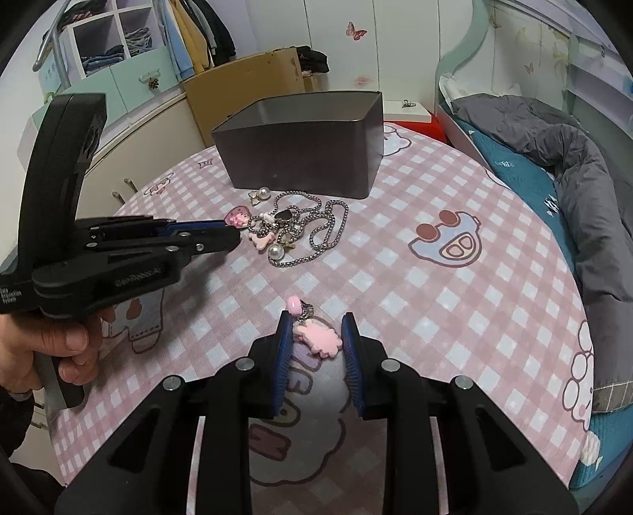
Question: Please give distance of the flat pink keychain charm near (321,337) from pixel (452,298). (Unit: centimetres)
Answer: 8.1

Question: pixel (452,298) or pixel (162,303) nearer to camera
Answer: pixel (452,298)

Question: For this image, is the camera closer to the flat pink keychain charm near (321,337) or not, when compared with pixel (162,153)? Answer yes or no.
Answer: Yes.

Question: How far away from the viewer does pixel (185,203) sit, in centimetres?
Answer: 24.4

Question: Distance of pixel (136,147) from the lens, in centimetres?
Answer: 62.1

Question: In three-dimensional space, how far apart are pixel (185,203) and pixel (136,147), in centimetres?
Answer: 69.5

Question: Which is farther away in this picture, pixel (387,264) or pixel (384,143)?
Answer: pixel (384,143)

